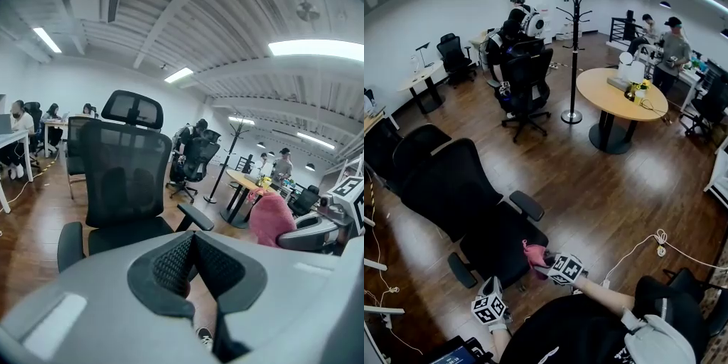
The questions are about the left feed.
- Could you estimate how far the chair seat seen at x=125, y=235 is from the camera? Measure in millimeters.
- Roughly 546 millimeters
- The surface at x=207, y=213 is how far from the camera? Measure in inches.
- Roughly 68.4 inches
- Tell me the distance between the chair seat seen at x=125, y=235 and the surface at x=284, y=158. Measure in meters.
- Roughly 2.948 meters
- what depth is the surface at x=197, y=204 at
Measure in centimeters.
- Roughly 189.3 centimeters
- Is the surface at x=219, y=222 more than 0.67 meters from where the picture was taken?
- Yes
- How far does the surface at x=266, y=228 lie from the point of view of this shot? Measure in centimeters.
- Roughly 16.1 centimeters
